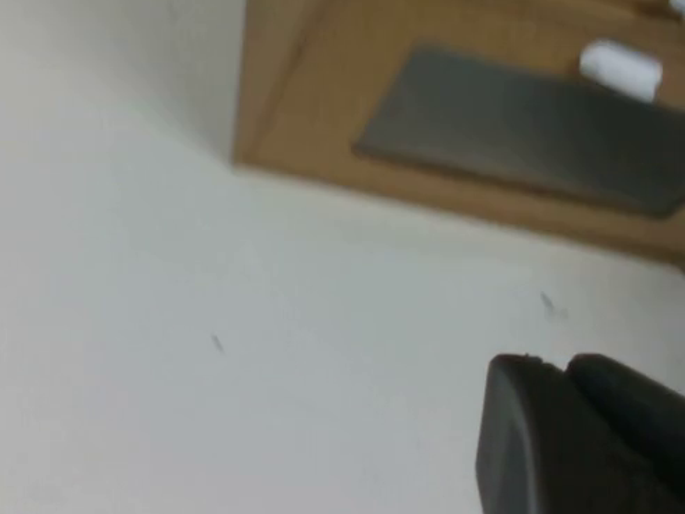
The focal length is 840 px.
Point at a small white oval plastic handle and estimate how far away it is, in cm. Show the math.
Position in the image: (621, 68)
Endpoints: (612, 88), (628, 48)
Apparent span = √((628 - 612)² + (88 - 48)²) = 43 px
Physical span ≈ 1.8 cm
Depth = focal length × physical span / apparent span = 840 × 1.8 / 43 = 35.2 cm
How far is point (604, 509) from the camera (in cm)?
7.8
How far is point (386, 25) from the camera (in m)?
0.341
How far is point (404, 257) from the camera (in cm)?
42.1
